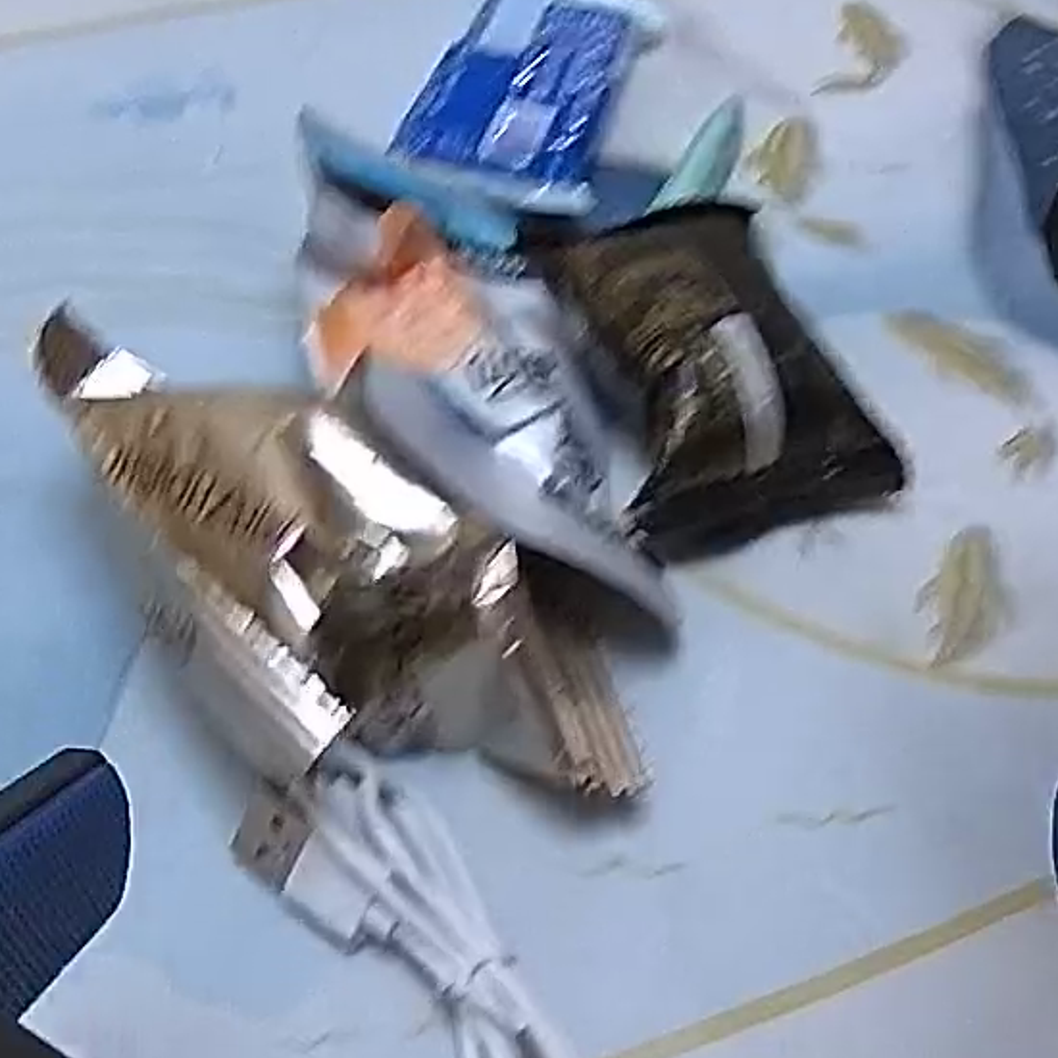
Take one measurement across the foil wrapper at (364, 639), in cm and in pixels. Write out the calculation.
Actual size ≈ 10.1 cm
Endpoints: (50, 396), (554, 786)
Apparent size = √((554 - 50)² + (786 - 396)²) = 637 px
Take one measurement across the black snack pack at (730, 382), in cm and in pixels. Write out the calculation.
Actual size ≈ 6.5 cm
Endpoints: (672, 207), (777, 525)
Apparent size = √((777 - 672)² + (525 - 207)²) = 335 px
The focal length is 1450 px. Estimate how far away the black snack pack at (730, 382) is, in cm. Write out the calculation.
Distance from the camera = focal length · actual size / apparent size = 1450 · 6.5 / 335 = 28.1 cm
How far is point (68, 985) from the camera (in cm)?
19.7
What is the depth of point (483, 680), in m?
0.217
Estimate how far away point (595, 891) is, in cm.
22.0
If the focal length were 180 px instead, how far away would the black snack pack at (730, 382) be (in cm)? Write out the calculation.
Distance from the camera = focal length · actual size / apparent size = 180 · 6.5 / 335 = 3.5 cm
